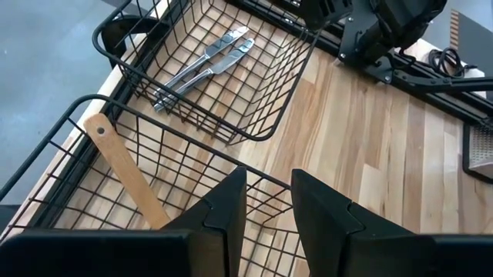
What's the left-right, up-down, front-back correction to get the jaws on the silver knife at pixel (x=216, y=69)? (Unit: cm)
6.5 centimetres to the left / 2.5 centimetres up / 34.4 centimetres forward
